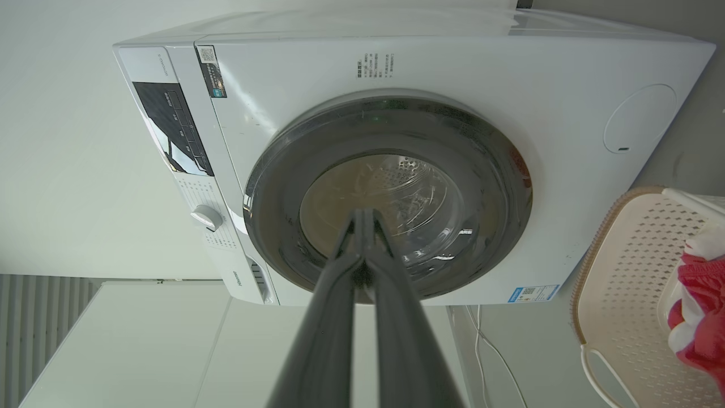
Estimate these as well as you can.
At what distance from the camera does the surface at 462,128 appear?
36.4 centimetres.

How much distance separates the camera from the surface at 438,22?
43.5 centimetres.

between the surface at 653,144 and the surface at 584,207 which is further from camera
The surface at 584,207.

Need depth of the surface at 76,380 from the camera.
105.8 centimetres.

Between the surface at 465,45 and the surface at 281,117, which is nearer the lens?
The surface at 465,45.

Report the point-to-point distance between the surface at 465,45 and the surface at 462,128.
10.1 centimetres.

